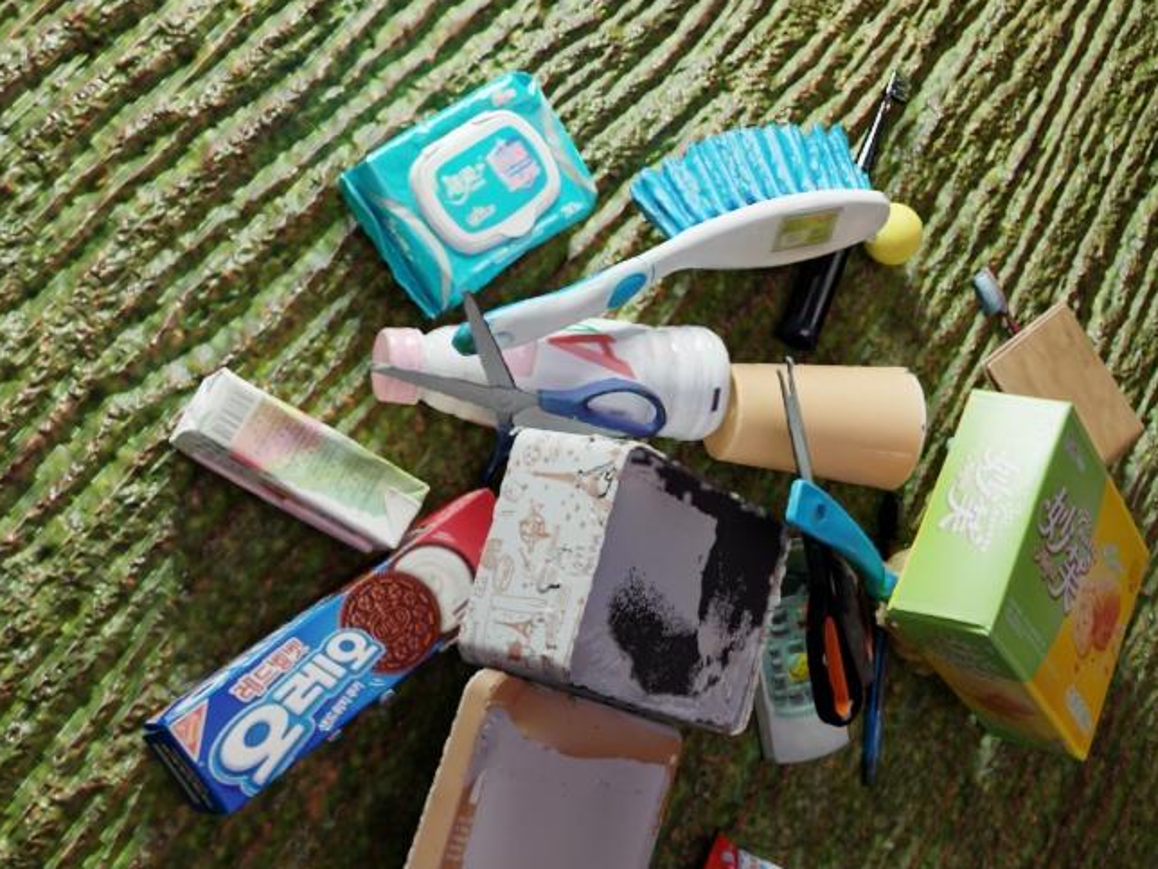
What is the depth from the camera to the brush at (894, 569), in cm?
97.7
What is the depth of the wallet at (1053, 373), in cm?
114.1
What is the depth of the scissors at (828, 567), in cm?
96.8
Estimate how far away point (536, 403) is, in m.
0.883
